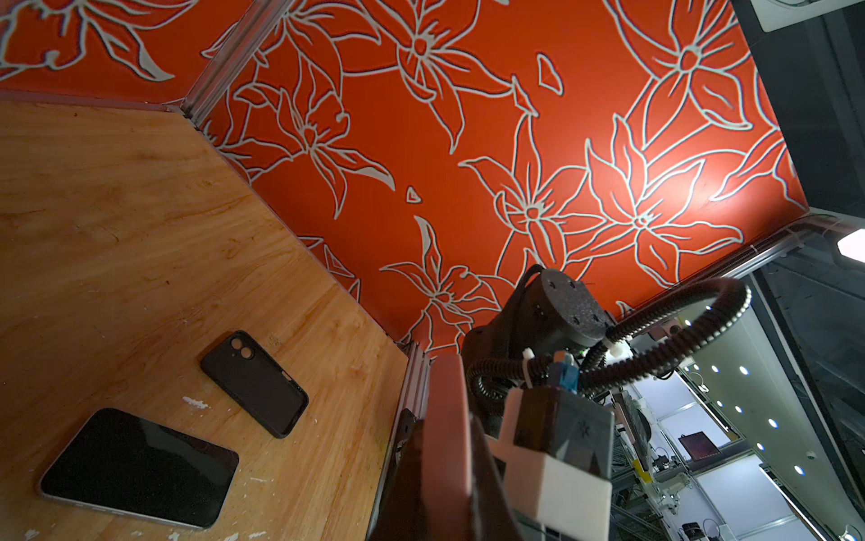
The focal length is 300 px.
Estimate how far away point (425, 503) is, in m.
0.06
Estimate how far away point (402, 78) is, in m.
0.64
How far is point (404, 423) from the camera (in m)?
0.64
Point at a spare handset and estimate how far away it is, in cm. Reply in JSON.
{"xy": [141, 469], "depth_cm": 29.5}
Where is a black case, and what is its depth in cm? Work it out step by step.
Pixel: (255, 382)
Edge pixels: (217, 345), (297, 420)
Span in pixels = √((297 − 217)² + (420 − 345)²) = 110 px
Actual span ≈ 15.2 cm
Distance from the camera = focal length × actual span / span in pixels = 300 × 15.2 / 110 = 41.5 cm
